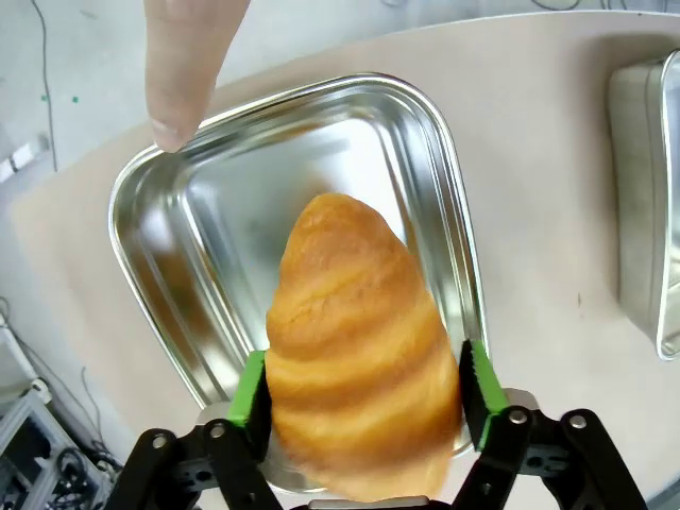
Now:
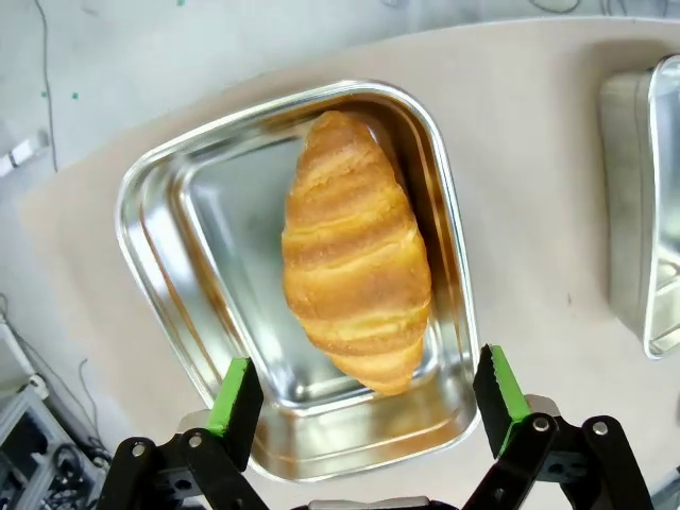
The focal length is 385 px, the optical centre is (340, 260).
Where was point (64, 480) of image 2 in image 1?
[68, 484]
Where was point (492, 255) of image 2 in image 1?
[500, 256]
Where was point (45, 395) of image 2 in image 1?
[48, 400]
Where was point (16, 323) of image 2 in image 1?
[18, 328]
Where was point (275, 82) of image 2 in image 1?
[274, 78]
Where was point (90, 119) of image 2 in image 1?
[90, 122]
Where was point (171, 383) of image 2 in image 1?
[170, 390]
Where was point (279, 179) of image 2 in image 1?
[279, 178]
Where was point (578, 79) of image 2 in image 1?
[586, 73]
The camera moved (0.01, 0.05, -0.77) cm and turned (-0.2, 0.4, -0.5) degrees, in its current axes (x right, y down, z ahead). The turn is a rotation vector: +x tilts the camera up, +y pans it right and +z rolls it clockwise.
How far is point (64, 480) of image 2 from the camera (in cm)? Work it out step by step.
In image 1: (68, 484)
Lens distortion: too large to triangulate
Estimated depth ≈ 112.5 cm
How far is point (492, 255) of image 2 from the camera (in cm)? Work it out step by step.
In image 1: (500, 256)
Lens distortion: too large to triangulate
Estimated depth ≈ 20.7 cm
